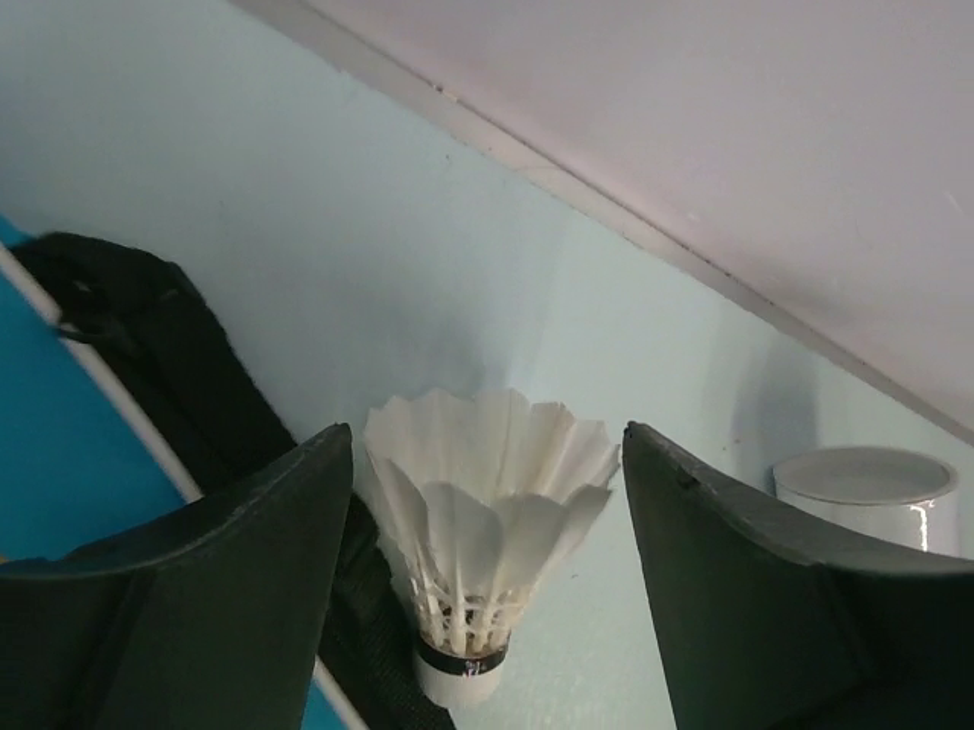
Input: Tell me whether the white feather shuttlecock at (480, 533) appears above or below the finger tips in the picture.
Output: below
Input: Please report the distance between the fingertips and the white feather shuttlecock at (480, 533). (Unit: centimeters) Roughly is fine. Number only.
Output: 3
